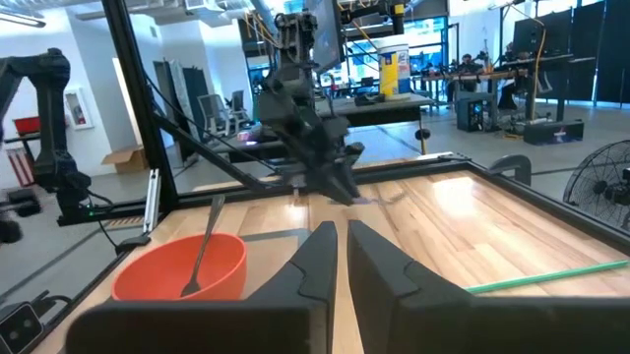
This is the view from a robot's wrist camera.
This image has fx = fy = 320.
Give me the direct distance from the point at x=92, y=100 to the point at x=79, y=148. Use metres.
Answer:
0.78m
What's the range from the camera to the point at x=92, y=100 in metres?
Answer:
4.91m
The point at x=501, y=41 closer than 3m to the lens? Yes or no?
Answer:
no
Say which is nearer to the lens: the point at x=506, y=63 or the point at x=411, y=199.
Answer:
the point at x=411, y=199
Estimate the camera's range to the point at x=528, y=65. Use metres.
Answer:
4.42m
Compute the depth of the point at x=421, y=190 in camera coordinates. Use metres.
Answer:
0.68m
is the camera less than 7m away from the point at x=79, y=148
Yes or no?
Answer:
yes
In three-dimensional space, how far apart are the point at x=528, y=65 and the point at x=421, y=190 in metres?
Answer:
4.93m
